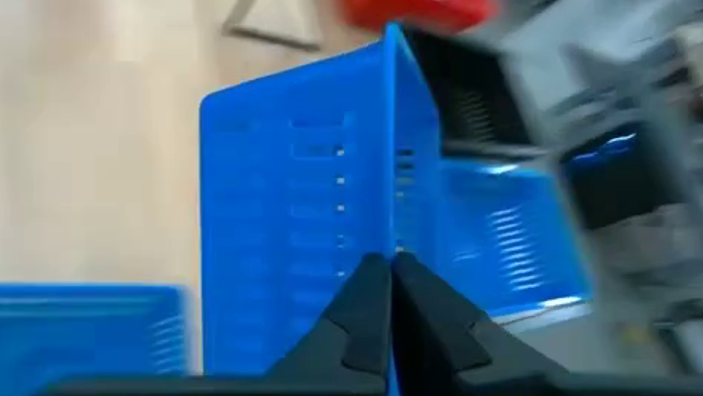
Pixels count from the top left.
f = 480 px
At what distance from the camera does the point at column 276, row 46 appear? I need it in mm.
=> 601 millimeters
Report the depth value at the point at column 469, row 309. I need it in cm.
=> 8.2 centimeters
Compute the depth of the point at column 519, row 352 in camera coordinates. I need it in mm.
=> 68 millimeters
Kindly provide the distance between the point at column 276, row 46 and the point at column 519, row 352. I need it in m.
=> 0.584 meters
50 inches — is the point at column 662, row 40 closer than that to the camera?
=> nope
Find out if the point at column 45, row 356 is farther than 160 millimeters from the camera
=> yep
